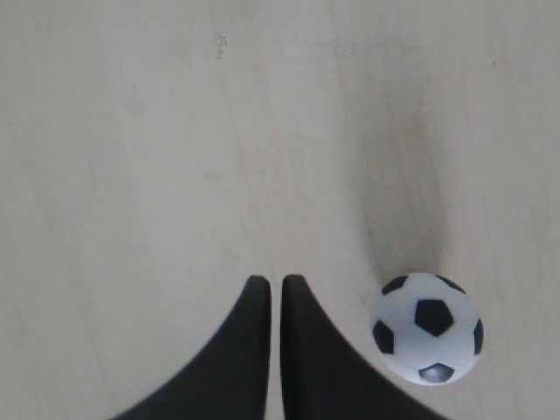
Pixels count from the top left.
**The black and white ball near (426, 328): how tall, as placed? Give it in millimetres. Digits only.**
34

